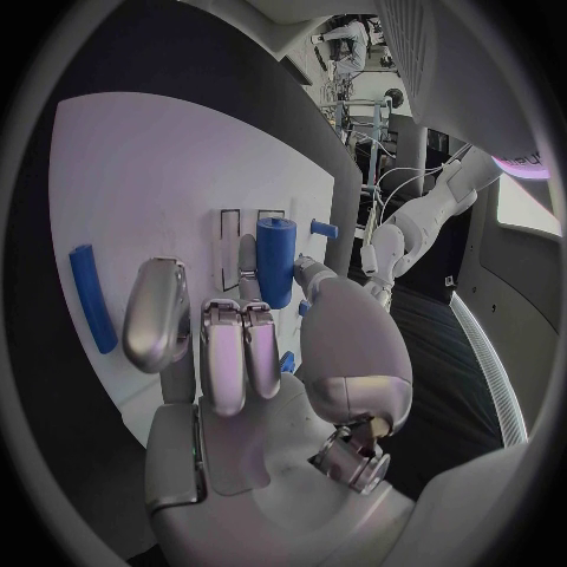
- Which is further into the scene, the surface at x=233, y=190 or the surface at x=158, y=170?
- The surface at x=233, y=190
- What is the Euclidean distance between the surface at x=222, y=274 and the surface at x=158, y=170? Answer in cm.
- 8.0 centimetres
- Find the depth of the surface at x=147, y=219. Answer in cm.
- 7.6 centimetres
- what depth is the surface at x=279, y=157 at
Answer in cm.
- 15.8 centimetres
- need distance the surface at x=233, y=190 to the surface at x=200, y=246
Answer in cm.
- 4.7 centimetres
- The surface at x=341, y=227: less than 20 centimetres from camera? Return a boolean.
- False
